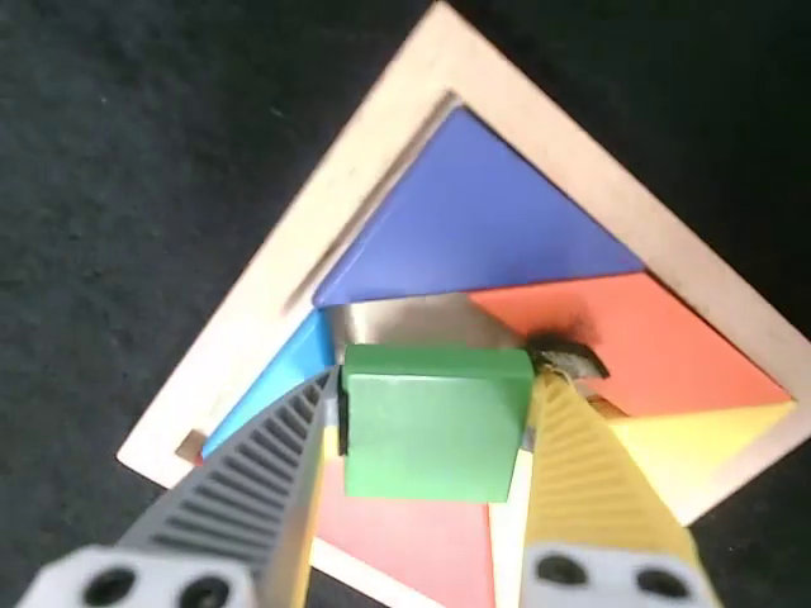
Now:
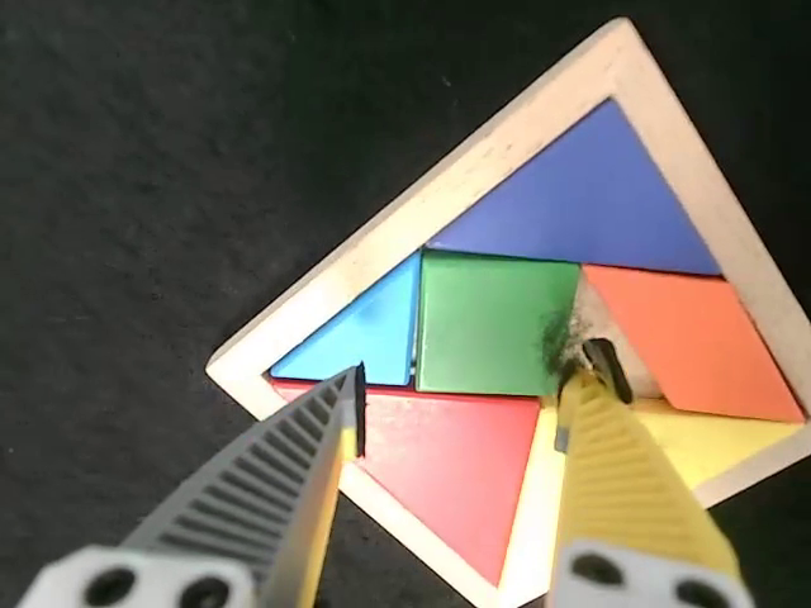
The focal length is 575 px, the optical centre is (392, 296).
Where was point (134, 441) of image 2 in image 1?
[84, 532]
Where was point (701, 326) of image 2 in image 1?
[634, 320]
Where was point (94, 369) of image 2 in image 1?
[23, 468]
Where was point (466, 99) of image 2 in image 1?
[304, 126]
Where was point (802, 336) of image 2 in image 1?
[760, 310]
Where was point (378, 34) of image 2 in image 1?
[189, 79]
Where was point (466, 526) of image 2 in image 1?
[443, 571]
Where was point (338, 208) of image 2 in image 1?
[208, 265]
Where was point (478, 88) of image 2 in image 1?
[313, 112]
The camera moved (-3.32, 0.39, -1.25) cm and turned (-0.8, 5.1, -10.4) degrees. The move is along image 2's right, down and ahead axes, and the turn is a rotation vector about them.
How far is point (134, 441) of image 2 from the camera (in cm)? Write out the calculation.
Same point in image 1: (84, 532)
Lens distortion: small
With the camera's turn undone = (84, 532) rotated by (0.8, -5.1, 10.4) degrees = (-23, 469)
Parallax in x = -23 - 134 = -157 px
Pixels from centre = -23 - 392 = -415 px
Depth = (focal length * move right - pixels from centre * move ahead) / parallax = (575 * (-3.32) - (-415) * (-1.25)) / (-157) = (-1909 - 518.75) / (-157) = -2427.75 / (-157) = 15.5 cm
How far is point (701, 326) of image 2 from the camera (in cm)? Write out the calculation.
Same point in image 1: (634, 320)
Lens distortion: small
With the camera's turn undone = (634, 320) rotated by (0.8, -5.1, 10.4) degrees = (569, 349)
Parallax in x = 569 - 701 = -132 px
Pixels from centre = 569 - 392 = 177 px
Depth = (focal length * move right - pixels from centre * move ahead) / parallax = (575 * (-3.32) - 177 * (-1.25)) / (-132) = (-1909 - (-221.25)) / (-132) = -1687.75 / (-132) = 12.8 cm
